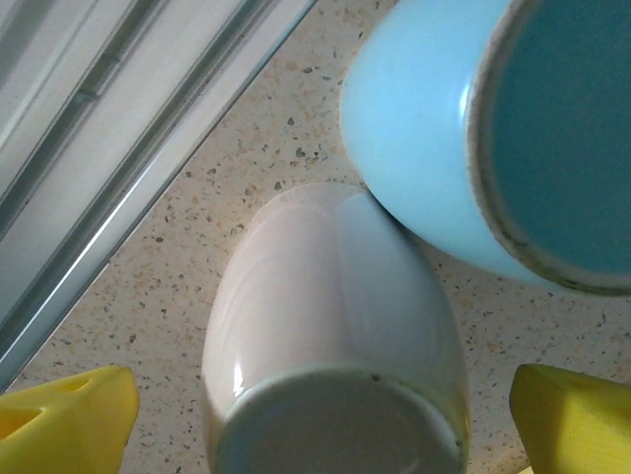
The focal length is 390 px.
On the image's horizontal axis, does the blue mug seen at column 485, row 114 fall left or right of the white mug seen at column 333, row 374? right
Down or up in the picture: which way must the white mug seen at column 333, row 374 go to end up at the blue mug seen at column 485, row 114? up
